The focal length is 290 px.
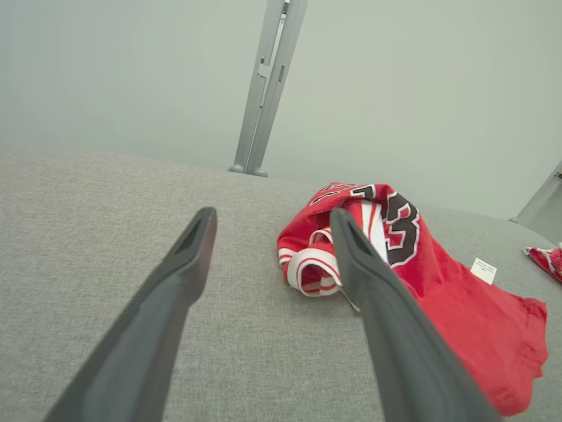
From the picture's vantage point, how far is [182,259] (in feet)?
0.26

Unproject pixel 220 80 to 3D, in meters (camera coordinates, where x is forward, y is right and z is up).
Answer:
(0.625, -0.135, 0.296)

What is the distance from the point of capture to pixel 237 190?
0.38 meters

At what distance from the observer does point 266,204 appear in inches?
14.50

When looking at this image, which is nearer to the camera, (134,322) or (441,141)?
(134,322)

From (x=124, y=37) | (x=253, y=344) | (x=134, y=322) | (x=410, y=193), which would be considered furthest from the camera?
(x=410, y=193)

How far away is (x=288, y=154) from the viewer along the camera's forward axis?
0.75 metres

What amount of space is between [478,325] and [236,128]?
0.60m

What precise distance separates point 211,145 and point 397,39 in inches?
19.43

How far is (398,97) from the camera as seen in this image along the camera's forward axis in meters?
0.71

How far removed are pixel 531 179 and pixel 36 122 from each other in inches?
55.87

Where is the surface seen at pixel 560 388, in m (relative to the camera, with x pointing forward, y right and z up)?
(0.262, 0.253, -0.161)

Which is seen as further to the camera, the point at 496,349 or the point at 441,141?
the point at 441,141

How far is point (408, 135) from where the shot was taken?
775mm

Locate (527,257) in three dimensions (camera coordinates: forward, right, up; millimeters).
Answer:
(470, 394, -74)

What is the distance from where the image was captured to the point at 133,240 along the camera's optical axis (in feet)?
0.82

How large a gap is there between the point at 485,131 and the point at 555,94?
0.688ft

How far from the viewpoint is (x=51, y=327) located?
6.87 inches

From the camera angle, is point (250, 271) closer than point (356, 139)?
Yes

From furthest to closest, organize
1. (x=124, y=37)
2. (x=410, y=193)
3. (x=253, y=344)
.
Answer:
(x=410, y=193) > (x=124, y=37) > (x=253, y=344)

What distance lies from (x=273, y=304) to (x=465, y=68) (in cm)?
77.5

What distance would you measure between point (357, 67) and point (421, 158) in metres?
0.33

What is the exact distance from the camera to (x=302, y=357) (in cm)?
21.1
